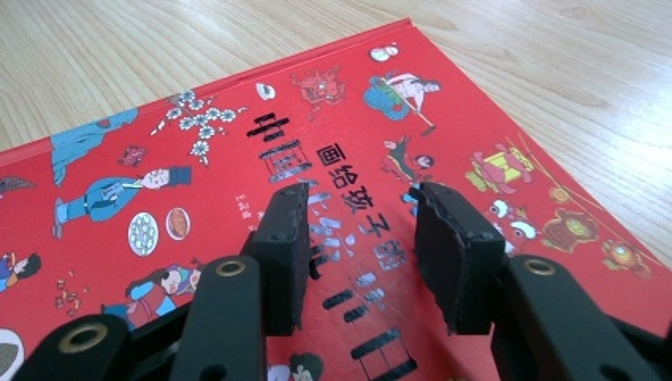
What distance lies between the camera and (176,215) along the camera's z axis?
12.2 centimetres

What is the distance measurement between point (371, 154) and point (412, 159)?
1.6 cm

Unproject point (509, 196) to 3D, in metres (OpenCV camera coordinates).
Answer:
(0.061, 0.002, 0.120)

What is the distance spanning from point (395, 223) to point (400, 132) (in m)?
0.041

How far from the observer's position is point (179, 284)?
108 mm

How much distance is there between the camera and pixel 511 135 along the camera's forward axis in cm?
13.4

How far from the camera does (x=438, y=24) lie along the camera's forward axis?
7.62 inches

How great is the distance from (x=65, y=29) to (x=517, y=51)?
263mm

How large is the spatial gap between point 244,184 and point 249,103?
0.043 meters

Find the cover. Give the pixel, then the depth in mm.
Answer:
[236, 159], 134 mm

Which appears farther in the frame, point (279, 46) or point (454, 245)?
point (279, 46)

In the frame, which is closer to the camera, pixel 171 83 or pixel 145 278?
pixel 145 278

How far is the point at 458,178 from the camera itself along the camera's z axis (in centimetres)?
12.5

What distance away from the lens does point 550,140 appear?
146mm

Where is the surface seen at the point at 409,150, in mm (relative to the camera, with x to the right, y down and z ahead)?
(29, -15, 133)

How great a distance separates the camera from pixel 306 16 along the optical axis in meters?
0.204

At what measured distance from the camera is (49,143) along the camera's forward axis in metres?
0.144

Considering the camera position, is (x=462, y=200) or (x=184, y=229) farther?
(x=184, y=229)
